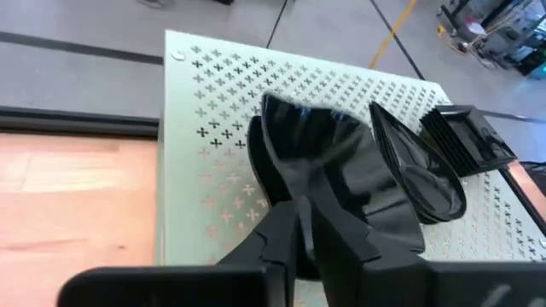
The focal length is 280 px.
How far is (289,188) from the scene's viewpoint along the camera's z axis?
135 millimetres

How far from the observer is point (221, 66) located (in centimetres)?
21.4

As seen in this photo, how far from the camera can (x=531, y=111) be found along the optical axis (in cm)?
311.0

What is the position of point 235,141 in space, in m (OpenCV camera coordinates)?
(-0.026, -0.009, 0.179)

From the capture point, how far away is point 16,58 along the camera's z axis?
1.25 m

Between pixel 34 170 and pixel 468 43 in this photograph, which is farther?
pixel 468 43

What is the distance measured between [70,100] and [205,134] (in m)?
1.40

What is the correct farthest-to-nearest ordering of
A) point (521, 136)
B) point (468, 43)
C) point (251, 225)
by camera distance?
point (468, 43) → point (521, 136) → point (251, 225)

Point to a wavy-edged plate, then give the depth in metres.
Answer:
(308, 140), 0.155 metres

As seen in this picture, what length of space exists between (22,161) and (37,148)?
0.69 inches

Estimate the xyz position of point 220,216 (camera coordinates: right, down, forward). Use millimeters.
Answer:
(-29, 32, 147)

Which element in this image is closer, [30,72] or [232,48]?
[232,48]

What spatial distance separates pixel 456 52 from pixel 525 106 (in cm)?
97.3

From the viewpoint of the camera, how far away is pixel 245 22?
2090mm

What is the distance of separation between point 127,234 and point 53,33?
167.2 centimetres

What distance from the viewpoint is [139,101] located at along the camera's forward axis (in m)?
1.36

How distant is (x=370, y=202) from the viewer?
14.5 centimetres

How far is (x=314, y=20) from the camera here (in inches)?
99.14
